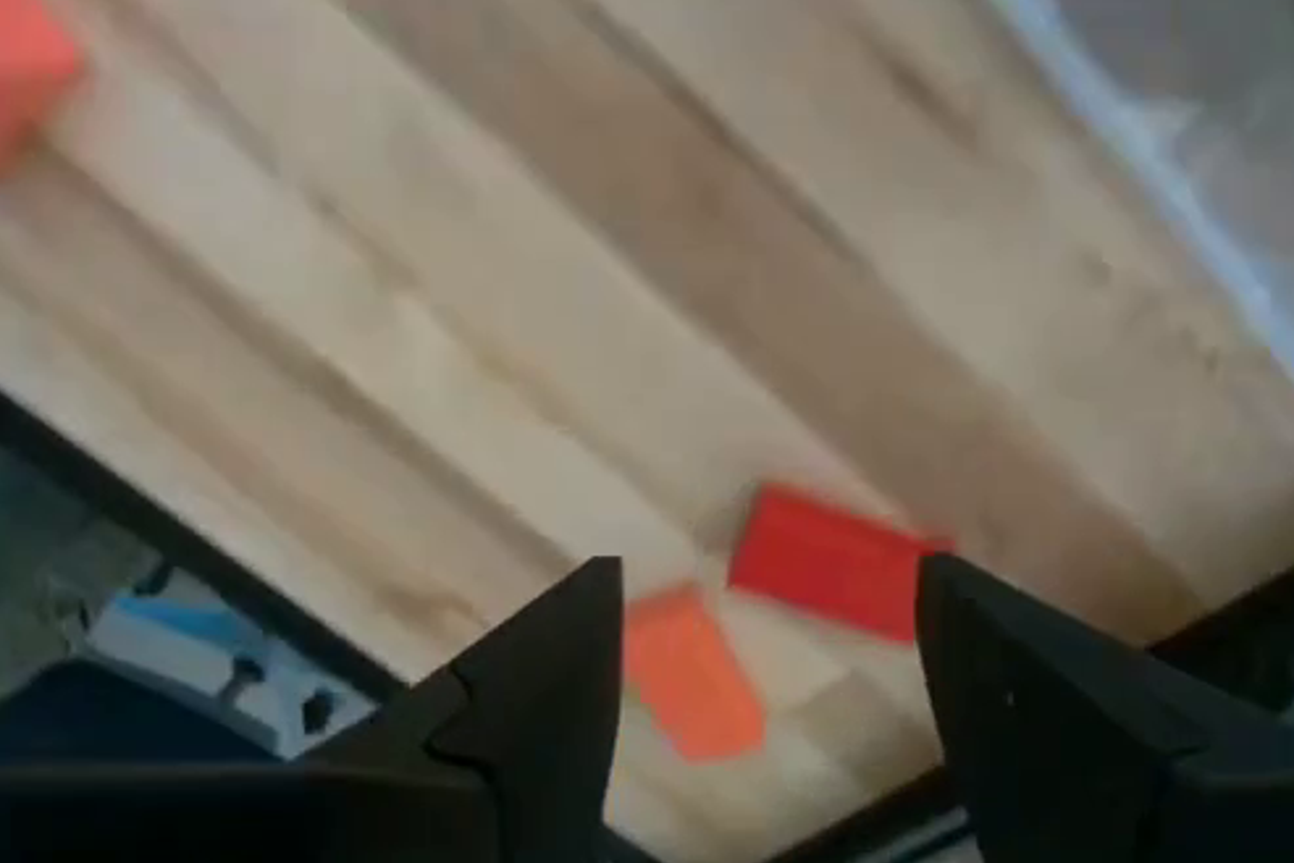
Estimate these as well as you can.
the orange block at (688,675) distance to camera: 0.292 m
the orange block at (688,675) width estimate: 0.036 m
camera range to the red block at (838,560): 0.254 m
